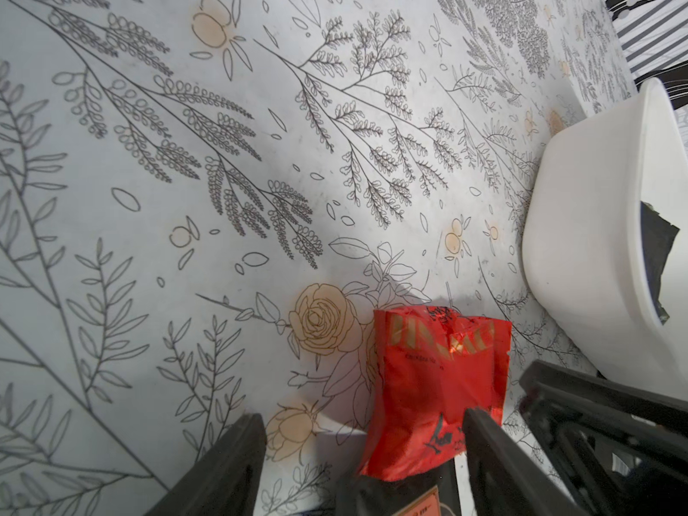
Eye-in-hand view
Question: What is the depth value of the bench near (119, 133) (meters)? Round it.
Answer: Approximately 0.09 m.

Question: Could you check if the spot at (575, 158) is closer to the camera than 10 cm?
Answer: No.

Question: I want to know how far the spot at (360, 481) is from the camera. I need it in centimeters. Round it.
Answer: Approximately 11 cm.

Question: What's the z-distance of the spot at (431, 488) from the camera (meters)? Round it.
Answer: Approximately 0.13 m.

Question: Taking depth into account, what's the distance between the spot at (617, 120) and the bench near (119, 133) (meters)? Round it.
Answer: Approximately 0.25 m.

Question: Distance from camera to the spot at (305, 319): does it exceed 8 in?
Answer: No.

